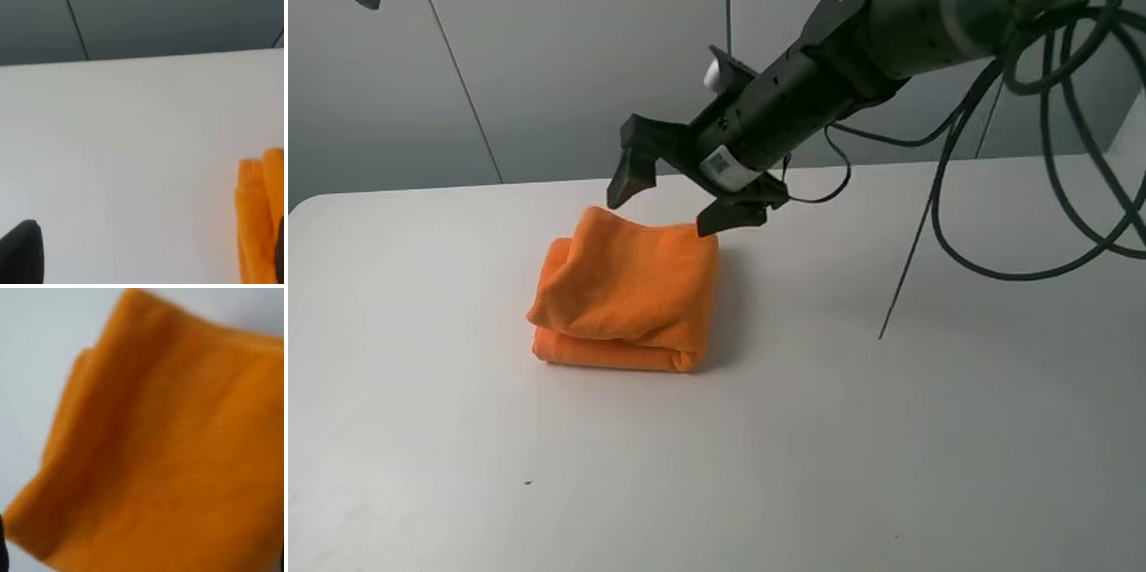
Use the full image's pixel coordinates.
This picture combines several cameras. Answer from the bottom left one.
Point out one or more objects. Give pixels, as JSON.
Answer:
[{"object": "towel", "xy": [178, 442]}]

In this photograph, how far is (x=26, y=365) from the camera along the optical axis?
13.49 inches

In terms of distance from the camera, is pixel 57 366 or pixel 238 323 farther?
pixel 57 366

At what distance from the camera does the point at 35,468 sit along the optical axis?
336 millimetres

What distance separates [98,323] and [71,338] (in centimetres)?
3.1

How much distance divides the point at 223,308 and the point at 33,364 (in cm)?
18.6

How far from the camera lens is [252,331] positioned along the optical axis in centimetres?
21.7

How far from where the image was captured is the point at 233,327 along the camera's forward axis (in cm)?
22.2

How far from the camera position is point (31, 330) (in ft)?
1.12

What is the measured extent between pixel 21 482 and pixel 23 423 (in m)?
0.06

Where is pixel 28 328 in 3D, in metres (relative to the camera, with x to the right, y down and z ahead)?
(-0.108, -0.097, 0.343)

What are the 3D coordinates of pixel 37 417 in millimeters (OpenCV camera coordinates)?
(-97, -11, 334)

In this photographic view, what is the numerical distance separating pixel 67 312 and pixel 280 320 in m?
0.18

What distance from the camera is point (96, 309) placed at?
0.29 m

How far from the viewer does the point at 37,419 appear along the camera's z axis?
0.33 meters

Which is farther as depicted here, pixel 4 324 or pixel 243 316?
pixel 4 324

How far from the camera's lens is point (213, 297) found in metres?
0.24
